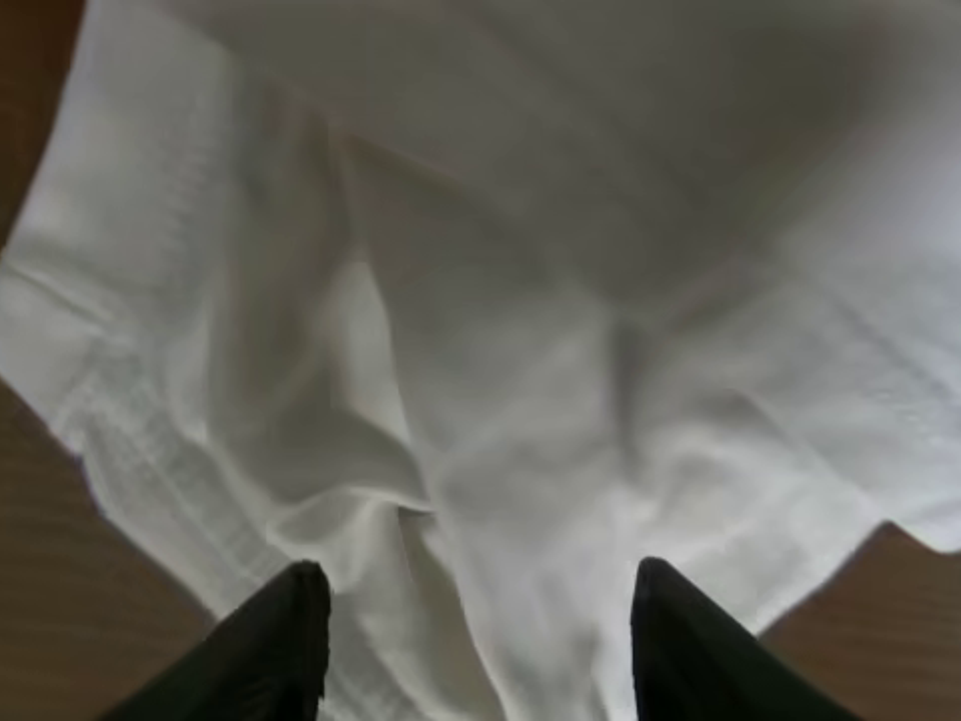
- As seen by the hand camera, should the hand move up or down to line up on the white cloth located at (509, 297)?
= up
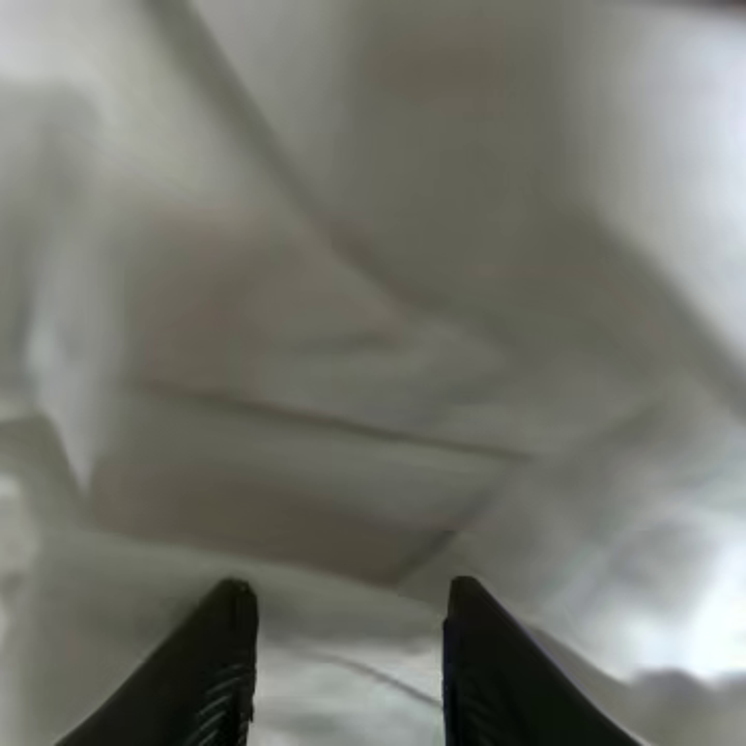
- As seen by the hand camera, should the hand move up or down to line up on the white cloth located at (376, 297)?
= up
